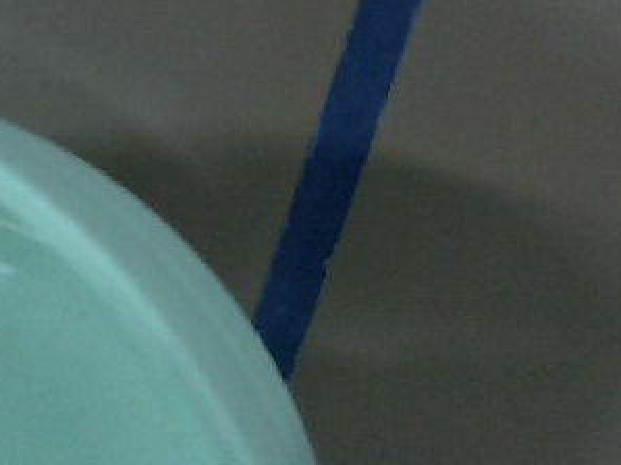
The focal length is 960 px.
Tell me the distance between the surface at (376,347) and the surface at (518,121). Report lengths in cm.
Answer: 5.0 centimeters
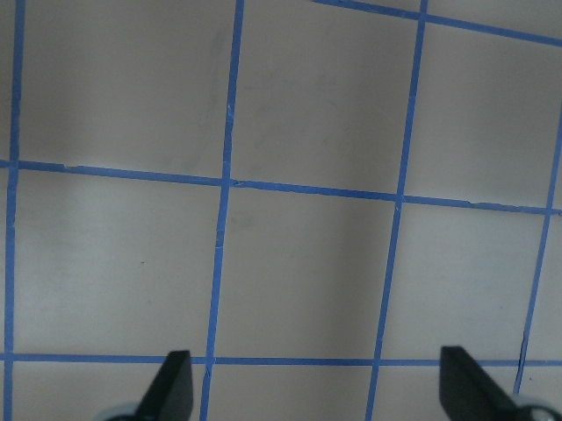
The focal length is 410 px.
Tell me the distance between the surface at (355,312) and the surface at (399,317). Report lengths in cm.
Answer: 6.7 centimeters
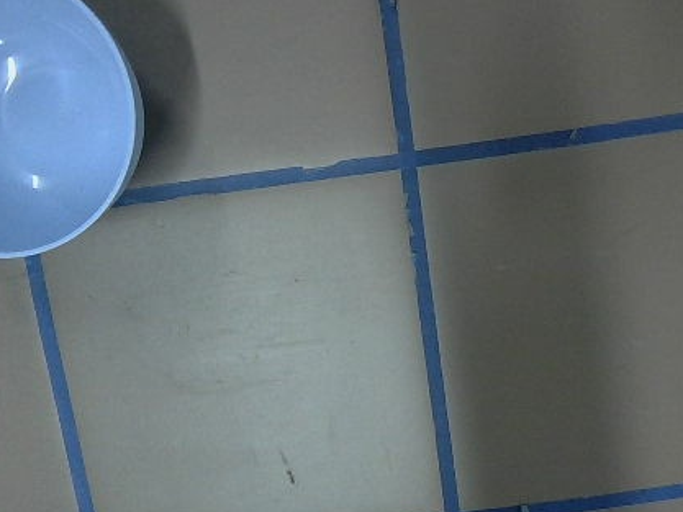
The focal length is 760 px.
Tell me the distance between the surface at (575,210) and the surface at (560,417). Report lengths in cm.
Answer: 13.4 centimeters
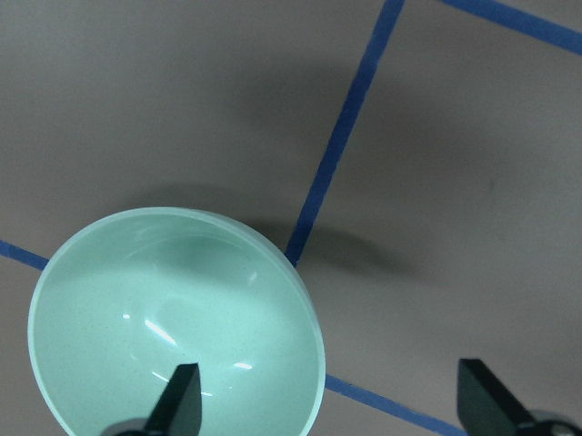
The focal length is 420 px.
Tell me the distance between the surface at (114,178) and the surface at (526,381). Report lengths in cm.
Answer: 27.0 centimeters
